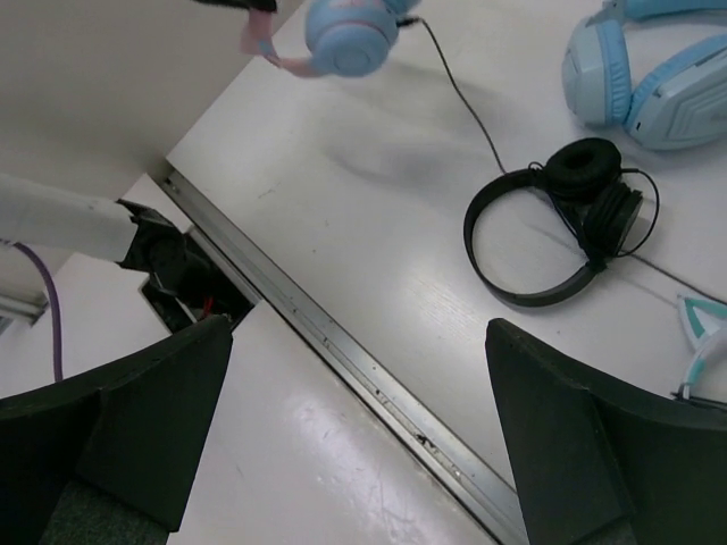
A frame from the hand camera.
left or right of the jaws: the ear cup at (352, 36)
left
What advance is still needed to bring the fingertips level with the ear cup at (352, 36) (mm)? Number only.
326
